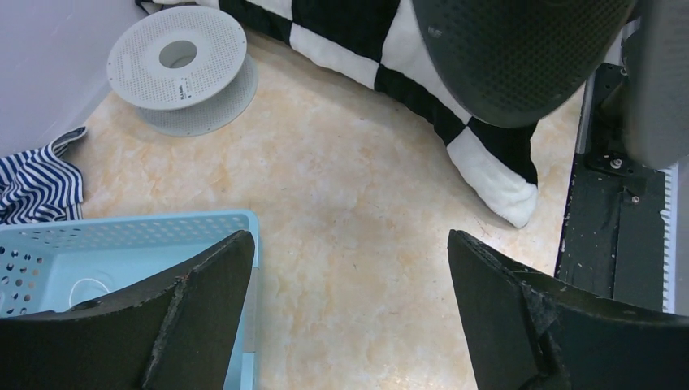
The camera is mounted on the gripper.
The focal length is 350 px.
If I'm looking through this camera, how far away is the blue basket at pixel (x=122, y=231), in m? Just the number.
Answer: 0.400
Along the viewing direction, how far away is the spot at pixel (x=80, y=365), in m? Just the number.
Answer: 0.055
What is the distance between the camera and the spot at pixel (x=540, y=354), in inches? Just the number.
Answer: 3.0
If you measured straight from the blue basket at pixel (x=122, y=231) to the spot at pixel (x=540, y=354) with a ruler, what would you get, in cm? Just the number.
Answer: 44.4
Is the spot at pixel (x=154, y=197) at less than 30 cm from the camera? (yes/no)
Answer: No.
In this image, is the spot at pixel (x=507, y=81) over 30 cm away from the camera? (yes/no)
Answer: No.
